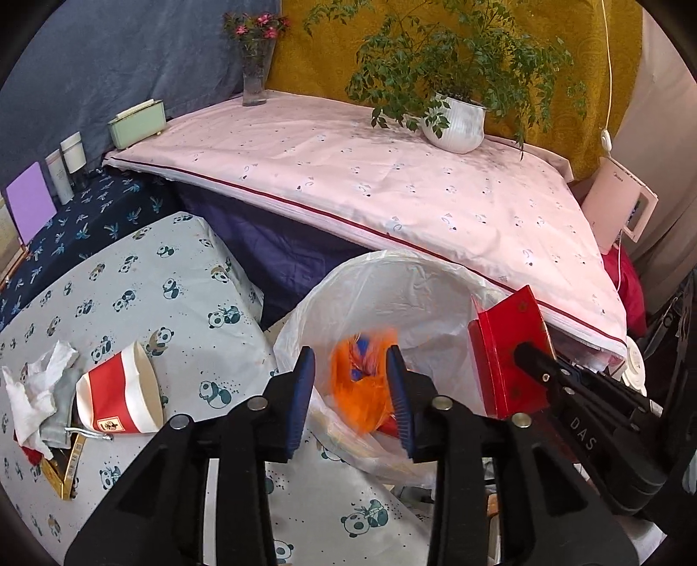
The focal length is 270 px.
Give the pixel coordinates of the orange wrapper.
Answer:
[361, 392]

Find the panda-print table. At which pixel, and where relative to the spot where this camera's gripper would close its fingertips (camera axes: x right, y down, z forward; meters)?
(174, 296), offset (-0.204, -0.019, 0.134)

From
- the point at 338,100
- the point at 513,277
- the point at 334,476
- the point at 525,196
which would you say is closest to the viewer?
the point at 334,476

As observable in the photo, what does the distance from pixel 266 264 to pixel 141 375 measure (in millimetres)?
586

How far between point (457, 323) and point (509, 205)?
0.257 metres

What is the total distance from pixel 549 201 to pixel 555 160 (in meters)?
0.311

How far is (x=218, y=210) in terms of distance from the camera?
26.23 inches

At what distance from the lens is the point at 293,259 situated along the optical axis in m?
0.691

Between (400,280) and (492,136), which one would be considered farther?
(492,136)

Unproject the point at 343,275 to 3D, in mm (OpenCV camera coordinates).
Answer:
(-6, -8, 293)

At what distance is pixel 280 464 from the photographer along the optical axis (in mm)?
168

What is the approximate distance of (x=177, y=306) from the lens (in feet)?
0.839

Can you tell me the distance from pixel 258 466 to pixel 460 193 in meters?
0.464

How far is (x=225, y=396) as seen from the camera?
0.199m

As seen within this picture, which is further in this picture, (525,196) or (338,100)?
(338,100)

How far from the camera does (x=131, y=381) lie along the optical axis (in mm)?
159

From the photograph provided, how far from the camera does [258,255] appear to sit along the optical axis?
0.727 metres

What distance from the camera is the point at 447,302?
34.2 centimetres

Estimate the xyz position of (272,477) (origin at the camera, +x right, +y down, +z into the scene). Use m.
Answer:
(-0.058, 0.149, 0.159)

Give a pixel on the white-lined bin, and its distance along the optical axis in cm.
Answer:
(392, 296), 36.0 cm
